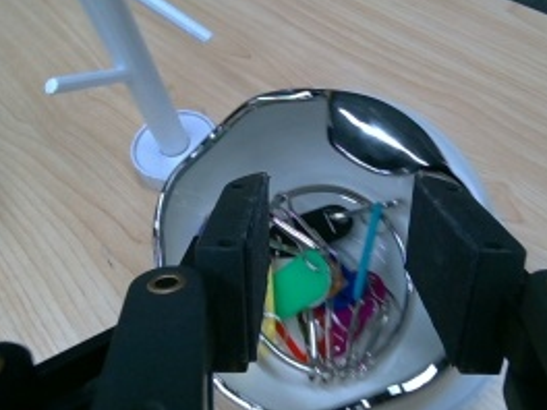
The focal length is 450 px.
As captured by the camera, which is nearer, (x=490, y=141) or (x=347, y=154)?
(x=347, y=154)

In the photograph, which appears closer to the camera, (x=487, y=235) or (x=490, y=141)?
(x=487, y=235)

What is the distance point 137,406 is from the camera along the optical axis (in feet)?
0.167

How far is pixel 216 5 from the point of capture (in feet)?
1.288

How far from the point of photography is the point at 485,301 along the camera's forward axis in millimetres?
75

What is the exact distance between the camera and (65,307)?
10.54 inches

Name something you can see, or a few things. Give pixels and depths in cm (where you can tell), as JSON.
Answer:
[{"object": "bowl", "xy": [322, 104]}, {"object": "keys", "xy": [322, 299], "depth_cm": 19.6}, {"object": "white stand", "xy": [137, 63], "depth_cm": 23.5}]

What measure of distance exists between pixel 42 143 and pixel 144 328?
0.319 meters

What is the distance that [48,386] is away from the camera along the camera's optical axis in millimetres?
67

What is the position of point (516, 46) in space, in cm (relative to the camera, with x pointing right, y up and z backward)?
(18.0, 11.7, -31.8)

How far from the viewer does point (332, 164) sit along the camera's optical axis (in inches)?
8.48

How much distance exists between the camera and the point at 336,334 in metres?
0.206

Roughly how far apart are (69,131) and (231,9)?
0.168 metres

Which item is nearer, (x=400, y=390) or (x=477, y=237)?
(x=477, y=237)

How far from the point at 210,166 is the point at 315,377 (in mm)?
107

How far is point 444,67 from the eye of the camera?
12.52 inches

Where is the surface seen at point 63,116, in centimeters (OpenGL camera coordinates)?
(-15.8, 6.7, -34.9)

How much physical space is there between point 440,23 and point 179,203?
265 mm
